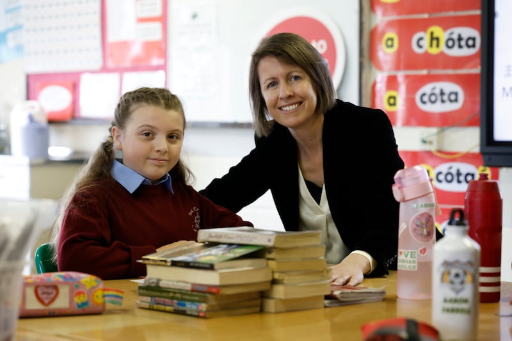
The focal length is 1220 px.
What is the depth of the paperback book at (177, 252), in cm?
228.6
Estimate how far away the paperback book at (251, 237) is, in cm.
224.2
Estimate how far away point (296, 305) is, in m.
2.239
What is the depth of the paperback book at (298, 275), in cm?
223.2
